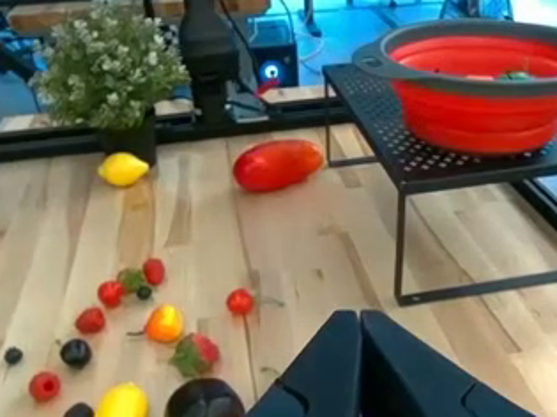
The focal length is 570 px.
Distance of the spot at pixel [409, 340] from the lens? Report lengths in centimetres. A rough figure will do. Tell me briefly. About 9 cm.
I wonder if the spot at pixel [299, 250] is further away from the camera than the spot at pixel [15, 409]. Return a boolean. True
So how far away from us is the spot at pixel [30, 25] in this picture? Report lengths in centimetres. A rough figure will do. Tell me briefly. Roughly 175 cm.
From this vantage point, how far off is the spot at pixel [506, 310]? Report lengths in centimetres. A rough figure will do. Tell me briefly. That's 52 cm.
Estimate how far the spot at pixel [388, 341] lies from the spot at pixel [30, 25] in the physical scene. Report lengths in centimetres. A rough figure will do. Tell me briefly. roughly 190 cm
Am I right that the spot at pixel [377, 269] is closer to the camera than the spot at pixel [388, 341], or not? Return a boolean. False
